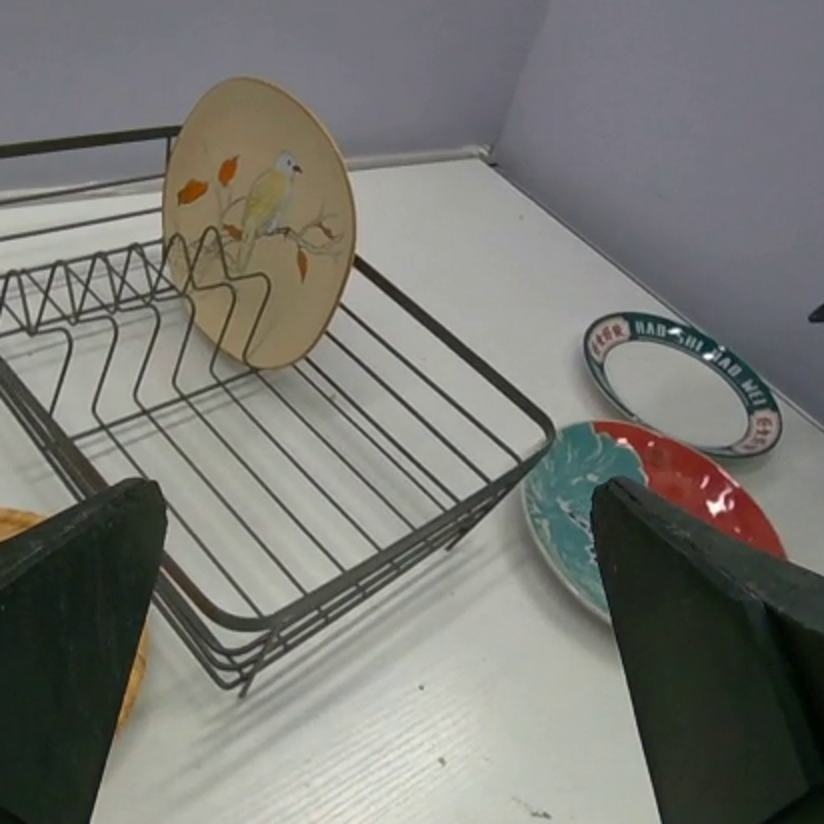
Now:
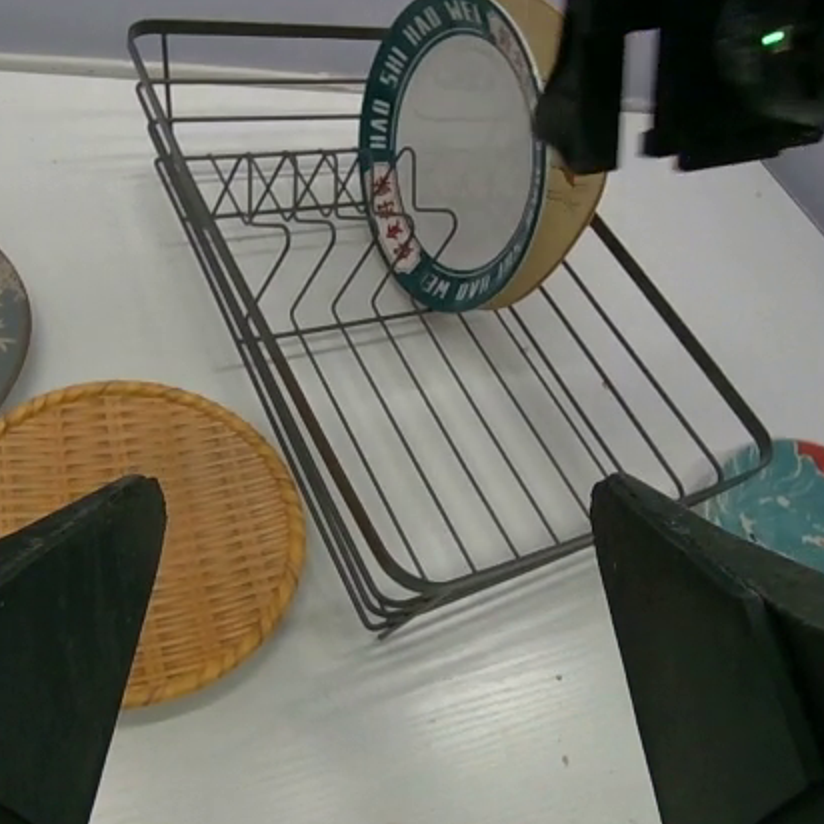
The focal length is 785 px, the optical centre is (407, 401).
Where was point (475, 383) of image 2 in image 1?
[288, 437]
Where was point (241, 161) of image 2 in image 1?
[11, 279]
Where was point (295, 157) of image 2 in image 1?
[68, 265]
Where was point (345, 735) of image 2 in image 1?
[223, 797]
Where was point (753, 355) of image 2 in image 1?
[538, 357]
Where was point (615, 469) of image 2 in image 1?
[434, 485]
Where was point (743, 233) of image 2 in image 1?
[508, 253]
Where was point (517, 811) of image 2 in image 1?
[405, 819]
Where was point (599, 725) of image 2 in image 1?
[465, 718]
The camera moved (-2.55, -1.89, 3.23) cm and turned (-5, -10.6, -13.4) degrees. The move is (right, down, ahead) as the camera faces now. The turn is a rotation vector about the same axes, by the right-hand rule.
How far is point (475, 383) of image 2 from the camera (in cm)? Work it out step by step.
Match in image 1: (288, 437)
Lens distortion: small
Without the rotation = (288, 437) rotated by (5, 10.6, 13.4) degrees = (436, 357)
Disparity in x = 436 - 475 = -39 px
Pixels from centre = 436 - 407 = 29 px
Depth = (focal length * move right - pixels from centre * move ahead) / disparity = (785 * (-2.55) - 29 * 3.23) / (-39) = (-2001.75 - 93.67) / (-39) = -2095.42 / (-39) = 53.7 cm
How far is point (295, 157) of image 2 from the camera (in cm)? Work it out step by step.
Match in image 1: (68, 265)
Lens distortion: small
Without the rotation = (68, 265) rotated by (5, 10.6, 13.4) degrees = (269, 147)
Disparity in x = 269 - 295 = -26 px
Pixels from centre = 269 - 407 = -138 px
Depth = (focal length * move right - pixels from centre * move ahead) / disparity = (785 * (-2.55) - (-138) * 3.23) / (-26) = (-2001.75 - (-445.74)) / (-26) = -1556.01 / (-26) = 59.8 cm
